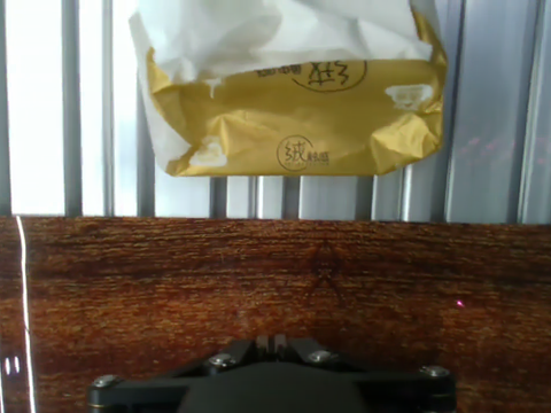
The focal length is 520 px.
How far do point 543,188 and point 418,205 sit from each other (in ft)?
0.216

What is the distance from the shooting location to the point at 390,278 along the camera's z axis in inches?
11.21

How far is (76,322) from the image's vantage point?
0.296 m

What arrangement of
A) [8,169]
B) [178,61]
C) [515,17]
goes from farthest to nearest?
[8,169]
[515,17]
[178,61]

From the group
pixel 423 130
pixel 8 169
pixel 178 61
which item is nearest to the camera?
pixel 178 61

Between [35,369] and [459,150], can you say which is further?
[35,369]

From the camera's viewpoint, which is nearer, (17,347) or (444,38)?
(444,38)

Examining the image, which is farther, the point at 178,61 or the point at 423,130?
the point at 423,130

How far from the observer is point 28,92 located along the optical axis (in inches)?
11.01

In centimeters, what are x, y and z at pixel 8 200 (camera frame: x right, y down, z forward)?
(-14.7, -0.4, 28.9)

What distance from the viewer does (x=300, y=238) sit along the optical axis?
0.932 ft

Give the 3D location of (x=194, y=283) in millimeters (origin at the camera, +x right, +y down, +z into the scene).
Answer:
(-45, 43, 290)

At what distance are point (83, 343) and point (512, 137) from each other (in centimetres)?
26.2

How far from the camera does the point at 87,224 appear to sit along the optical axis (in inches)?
11.33

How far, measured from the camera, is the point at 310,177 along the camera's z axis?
0.280 metres

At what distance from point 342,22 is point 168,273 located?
6.41 inches

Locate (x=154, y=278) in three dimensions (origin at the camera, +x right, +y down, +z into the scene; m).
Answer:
(-0.068, 0.040, 0.291)

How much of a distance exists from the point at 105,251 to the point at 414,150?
17.5 centimetres

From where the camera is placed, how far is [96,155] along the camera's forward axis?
0.283 meters

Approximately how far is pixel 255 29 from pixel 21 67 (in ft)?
0.467

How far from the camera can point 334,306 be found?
0.948 ft

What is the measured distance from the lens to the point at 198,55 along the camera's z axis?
0.207 metres

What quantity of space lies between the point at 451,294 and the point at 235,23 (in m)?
0.182
